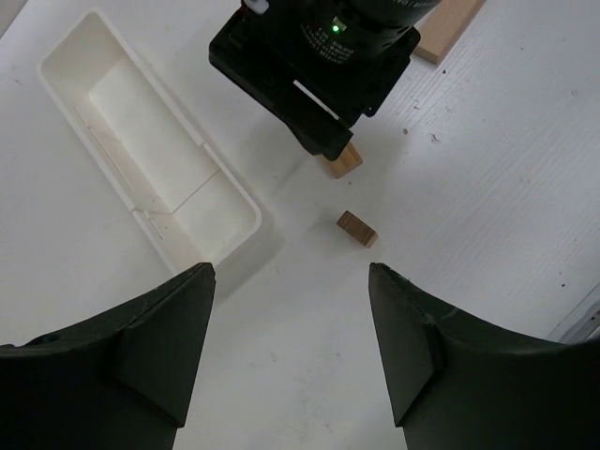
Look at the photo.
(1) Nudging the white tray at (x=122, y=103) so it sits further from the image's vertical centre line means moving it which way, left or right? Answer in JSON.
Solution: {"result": "left"}
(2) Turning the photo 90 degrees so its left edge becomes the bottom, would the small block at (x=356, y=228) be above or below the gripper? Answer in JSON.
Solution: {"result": "above"}
